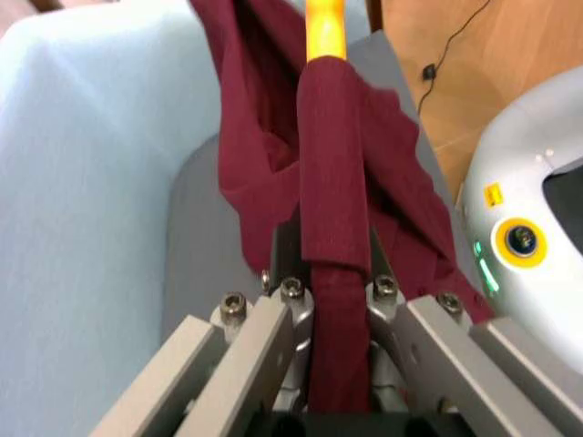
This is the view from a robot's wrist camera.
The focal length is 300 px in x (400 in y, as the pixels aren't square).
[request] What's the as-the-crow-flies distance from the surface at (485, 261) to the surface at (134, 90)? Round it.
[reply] Roughly 31 in
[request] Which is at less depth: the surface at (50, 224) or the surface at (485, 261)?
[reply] The surface at (50, 224)
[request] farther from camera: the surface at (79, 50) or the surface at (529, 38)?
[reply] The surface at (529, 38)
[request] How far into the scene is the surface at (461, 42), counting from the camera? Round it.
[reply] Roughly 42 in
